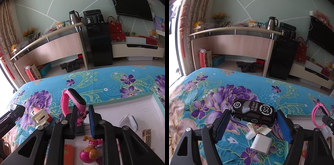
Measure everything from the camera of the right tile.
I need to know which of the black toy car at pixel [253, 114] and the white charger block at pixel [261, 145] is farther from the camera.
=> the white charger block
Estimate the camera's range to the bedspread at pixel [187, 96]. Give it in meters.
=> 0.229 meters
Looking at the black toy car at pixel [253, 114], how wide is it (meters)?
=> 0.033 meters
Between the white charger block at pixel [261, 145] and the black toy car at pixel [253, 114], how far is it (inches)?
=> 4.0 inches
